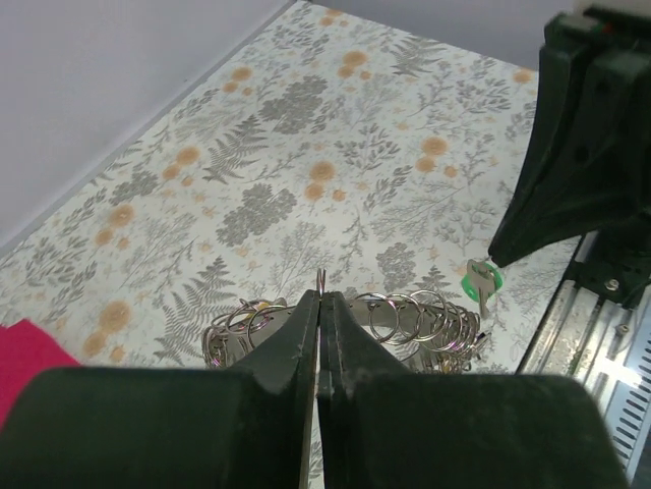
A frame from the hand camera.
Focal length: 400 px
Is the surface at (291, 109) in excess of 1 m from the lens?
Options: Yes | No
No
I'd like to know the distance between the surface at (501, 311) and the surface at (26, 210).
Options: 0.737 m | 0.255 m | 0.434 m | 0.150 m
0.737 m
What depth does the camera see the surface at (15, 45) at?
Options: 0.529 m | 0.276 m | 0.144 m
0.529 m
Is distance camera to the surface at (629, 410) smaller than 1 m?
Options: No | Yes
Yes
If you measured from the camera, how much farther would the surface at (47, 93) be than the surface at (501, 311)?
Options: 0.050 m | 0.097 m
0.097 m
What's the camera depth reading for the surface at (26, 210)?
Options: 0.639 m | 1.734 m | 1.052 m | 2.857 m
0.639 m
